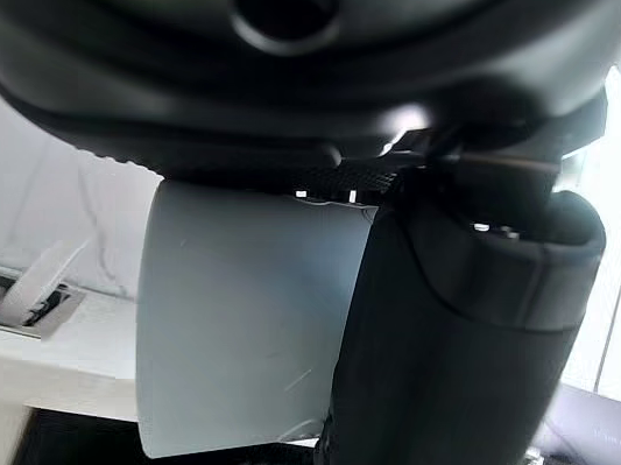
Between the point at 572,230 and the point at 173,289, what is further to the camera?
the point at 173,289

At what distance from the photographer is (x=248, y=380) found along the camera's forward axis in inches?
3.33

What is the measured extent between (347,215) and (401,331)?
1.56 inches

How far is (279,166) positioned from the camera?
0.229 ft

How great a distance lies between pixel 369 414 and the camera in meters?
0.072

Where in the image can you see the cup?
(235, 329)

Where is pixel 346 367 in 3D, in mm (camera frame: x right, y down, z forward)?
(8, 31, 78)

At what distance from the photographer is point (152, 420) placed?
81mm

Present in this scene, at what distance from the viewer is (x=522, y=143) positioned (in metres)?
0.055

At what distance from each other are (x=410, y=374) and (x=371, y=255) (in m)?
0.024

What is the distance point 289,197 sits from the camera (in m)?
0.095

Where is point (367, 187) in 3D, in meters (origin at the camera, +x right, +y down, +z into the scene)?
(0.014, -0.012, 0.090)

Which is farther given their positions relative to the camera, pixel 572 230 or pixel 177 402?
pixel 177 402

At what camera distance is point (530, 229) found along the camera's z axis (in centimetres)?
6.1

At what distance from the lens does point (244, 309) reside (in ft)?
0.281

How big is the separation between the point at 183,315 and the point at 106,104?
4.8 cm
